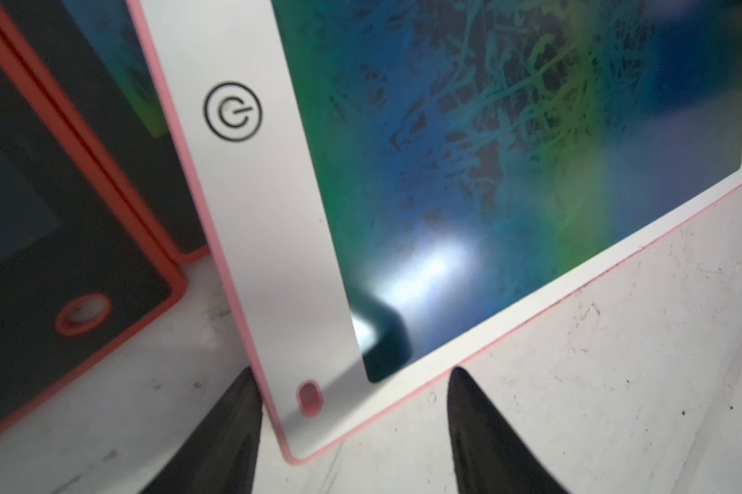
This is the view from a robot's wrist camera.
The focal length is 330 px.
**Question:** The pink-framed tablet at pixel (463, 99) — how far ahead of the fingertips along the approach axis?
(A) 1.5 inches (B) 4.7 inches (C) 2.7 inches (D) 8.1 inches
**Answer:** A

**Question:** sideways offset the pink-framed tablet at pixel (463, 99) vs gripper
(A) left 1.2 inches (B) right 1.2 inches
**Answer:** B

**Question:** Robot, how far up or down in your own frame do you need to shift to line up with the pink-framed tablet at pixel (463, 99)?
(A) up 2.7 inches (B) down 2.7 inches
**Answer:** A

